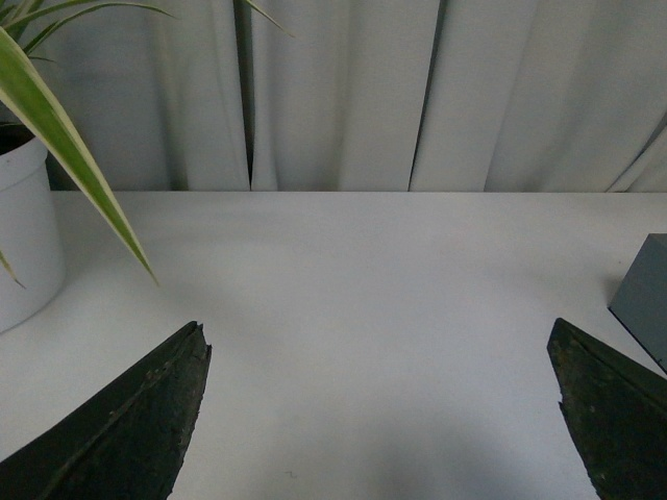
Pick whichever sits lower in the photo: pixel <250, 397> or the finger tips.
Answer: pixel <250, 397>
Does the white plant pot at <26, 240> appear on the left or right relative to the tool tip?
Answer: left
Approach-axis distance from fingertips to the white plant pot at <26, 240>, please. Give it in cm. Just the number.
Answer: 19.2
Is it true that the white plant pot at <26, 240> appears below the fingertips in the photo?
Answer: no
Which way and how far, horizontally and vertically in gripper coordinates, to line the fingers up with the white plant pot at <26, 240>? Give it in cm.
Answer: 23.7 to the left and 7.6 down
